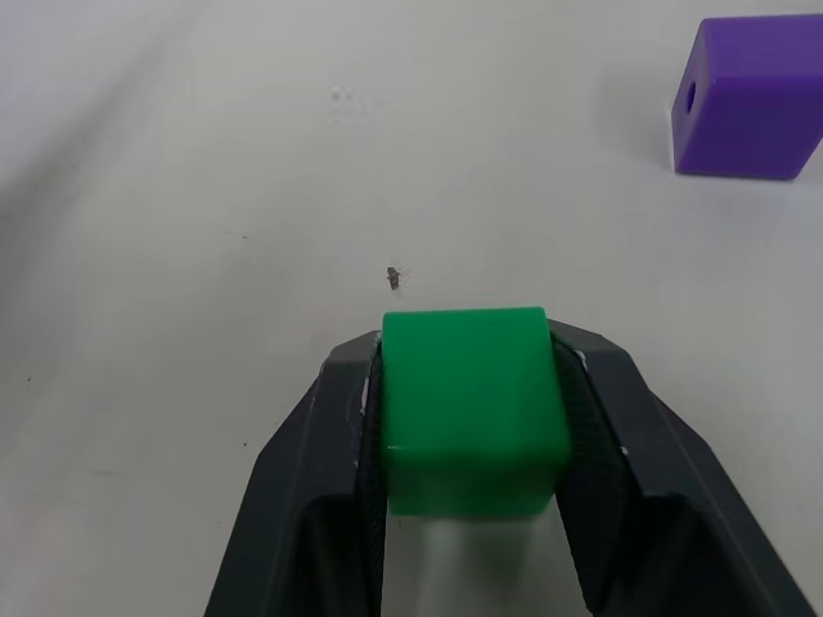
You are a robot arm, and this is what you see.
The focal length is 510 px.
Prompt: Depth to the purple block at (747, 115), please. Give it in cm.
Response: It's 11.7 cm away.

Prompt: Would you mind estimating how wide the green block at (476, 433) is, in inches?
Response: About 1.1 in across.

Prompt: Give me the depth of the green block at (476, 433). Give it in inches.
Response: It's 2.9 in away.

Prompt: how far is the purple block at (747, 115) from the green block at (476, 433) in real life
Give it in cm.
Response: My estimate is 10.3 cm.

